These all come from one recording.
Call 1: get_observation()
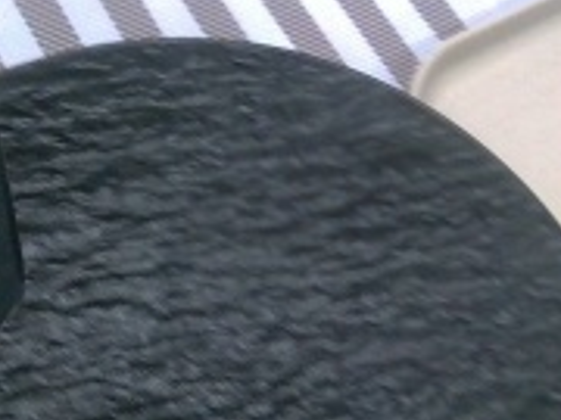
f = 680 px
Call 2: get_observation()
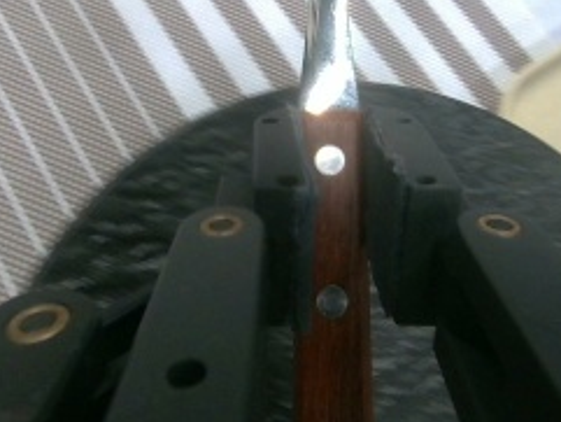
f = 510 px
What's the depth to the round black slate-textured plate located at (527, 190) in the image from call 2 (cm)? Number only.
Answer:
16.7
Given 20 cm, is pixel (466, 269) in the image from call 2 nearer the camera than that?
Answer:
yes
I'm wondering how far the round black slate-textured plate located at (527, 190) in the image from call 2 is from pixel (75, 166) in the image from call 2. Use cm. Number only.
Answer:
15.2
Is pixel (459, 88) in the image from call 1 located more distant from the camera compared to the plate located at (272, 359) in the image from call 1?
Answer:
yes
